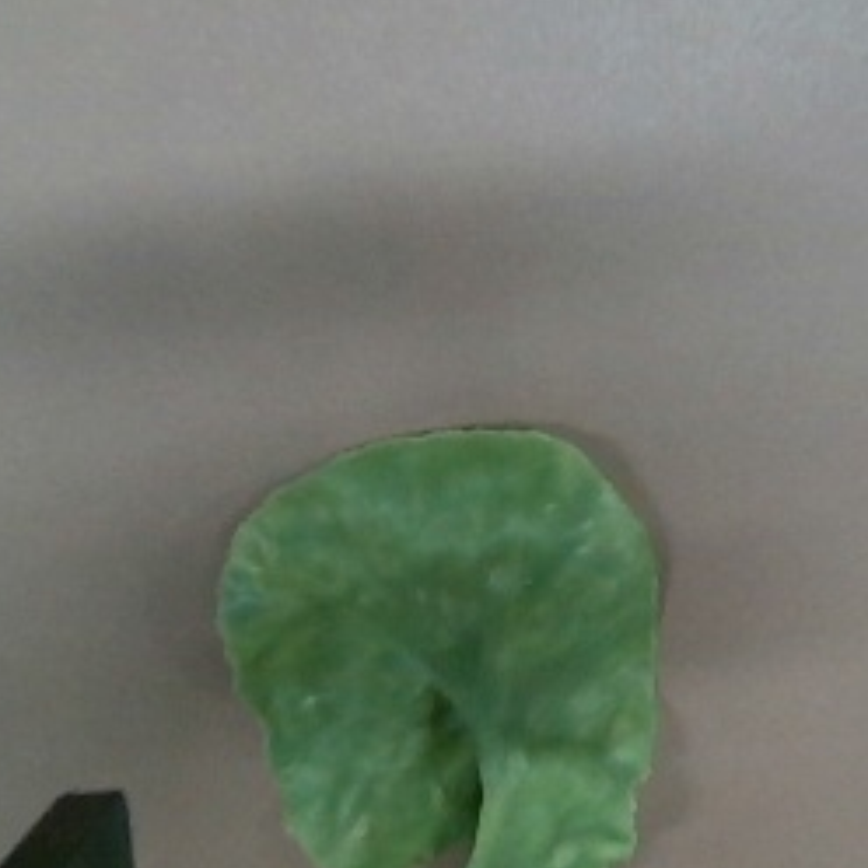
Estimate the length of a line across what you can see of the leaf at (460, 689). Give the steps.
Actual size ~ 10.7 cm
Opposite edges: (286, 818), (653, 548)
Apparent size = sqrt((653 - 286)**2 + (818 - 548)**2) = 456 px
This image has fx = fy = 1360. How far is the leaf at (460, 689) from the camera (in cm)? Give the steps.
Depth = focal length * actual size / apparent size = 1360 * 10.7 / 456 = 31.9 cm
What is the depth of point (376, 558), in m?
0.302
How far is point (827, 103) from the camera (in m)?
0.299
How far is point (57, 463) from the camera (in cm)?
31.3
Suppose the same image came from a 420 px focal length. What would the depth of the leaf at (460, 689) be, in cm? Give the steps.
Depth = focal length * actual size / apparent size = 420 * 10.7 / 456 = 9.9 cm
